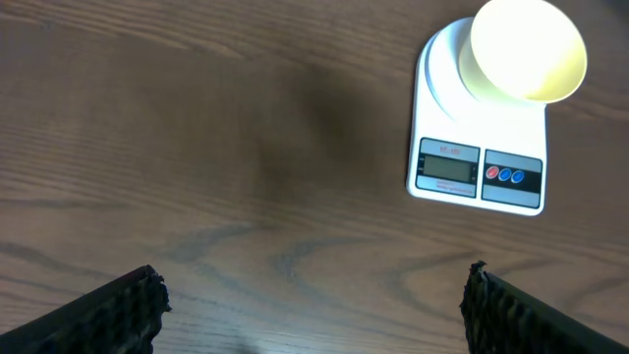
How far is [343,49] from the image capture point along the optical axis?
375 millimetres

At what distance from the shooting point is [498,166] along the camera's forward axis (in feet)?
1.11

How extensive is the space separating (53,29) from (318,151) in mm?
316

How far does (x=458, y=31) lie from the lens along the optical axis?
0.35m

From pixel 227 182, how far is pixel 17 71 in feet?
0.81

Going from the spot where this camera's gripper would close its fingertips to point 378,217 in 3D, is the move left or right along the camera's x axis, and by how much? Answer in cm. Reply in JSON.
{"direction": "right", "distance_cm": 6.5}

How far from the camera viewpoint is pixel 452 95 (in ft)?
1.10

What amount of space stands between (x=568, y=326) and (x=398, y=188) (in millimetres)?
280

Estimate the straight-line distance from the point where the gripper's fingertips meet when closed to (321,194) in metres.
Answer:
0.24

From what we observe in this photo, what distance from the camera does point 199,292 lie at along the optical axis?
0.969 ft

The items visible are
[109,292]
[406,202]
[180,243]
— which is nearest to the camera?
[109,292]

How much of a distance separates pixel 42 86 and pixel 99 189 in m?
0.13

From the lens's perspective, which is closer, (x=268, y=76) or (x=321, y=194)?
(x=321, y=194)

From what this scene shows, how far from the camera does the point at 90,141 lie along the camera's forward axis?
317 mm

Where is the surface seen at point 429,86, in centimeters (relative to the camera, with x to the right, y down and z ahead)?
(12.2, -9.9, 34.3)

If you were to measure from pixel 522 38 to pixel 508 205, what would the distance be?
178 millimetres

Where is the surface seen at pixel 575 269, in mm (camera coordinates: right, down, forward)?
(279, 100, 341)

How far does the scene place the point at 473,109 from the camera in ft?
1.09

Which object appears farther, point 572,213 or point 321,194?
point 572,213

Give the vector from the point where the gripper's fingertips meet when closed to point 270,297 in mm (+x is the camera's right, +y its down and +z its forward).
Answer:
(-43, 80, 206)

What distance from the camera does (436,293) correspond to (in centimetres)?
31.9

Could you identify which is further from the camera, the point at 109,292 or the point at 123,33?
the point at 123,33

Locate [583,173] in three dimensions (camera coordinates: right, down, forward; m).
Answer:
(0.313, -0.005, 0.371)

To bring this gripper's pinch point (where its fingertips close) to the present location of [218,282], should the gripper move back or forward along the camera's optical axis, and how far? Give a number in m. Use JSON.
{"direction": "forward", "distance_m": 0.204}

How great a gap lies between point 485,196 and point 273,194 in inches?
8.67

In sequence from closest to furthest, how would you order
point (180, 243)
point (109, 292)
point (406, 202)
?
point (109, 292)
point (180, 243)
point (406, 202)

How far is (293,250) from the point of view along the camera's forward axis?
1.031 feet
